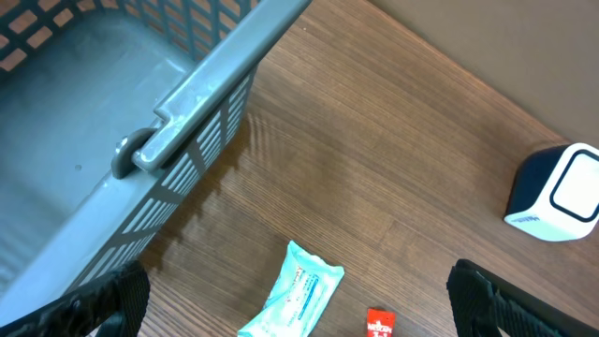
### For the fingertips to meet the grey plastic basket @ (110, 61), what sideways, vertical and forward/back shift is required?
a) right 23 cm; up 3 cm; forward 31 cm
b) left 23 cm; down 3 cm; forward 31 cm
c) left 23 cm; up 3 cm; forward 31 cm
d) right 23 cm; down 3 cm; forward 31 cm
c)

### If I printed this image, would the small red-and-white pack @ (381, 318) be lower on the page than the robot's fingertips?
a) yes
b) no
a)

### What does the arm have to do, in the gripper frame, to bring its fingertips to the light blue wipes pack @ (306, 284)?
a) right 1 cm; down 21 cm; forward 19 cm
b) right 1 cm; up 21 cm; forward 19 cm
a)

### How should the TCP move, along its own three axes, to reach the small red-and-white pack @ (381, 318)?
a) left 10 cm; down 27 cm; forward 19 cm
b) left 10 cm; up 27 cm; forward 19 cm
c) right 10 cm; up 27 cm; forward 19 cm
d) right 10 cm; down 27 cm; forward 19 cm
d)

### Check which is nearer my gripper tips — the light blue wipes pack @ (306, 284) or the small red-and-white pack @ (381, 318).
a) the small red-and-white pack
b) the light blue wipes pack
b)

